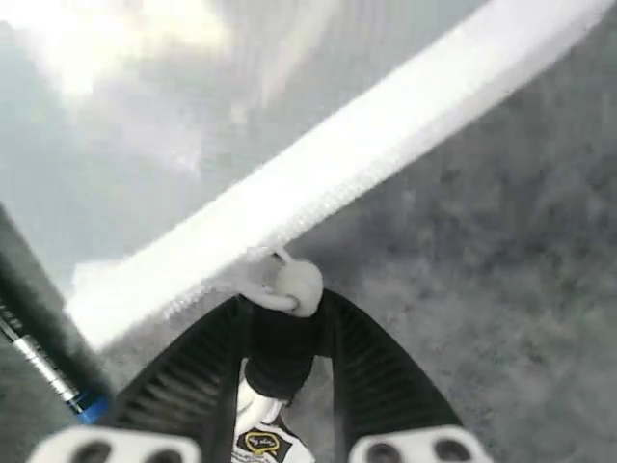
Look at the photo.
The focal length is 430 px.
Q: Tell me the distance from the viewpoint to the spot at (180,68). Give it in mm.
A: 136 millimeters
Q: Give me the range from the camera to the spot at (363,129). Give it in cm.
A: 14 centimeters
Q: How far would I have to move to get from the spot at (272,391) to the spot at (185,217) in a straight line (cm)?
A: 7 centimeters
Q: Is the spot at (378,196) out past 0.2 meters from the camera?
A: No
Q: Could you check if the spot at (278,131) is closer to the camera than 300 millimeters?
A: Yes
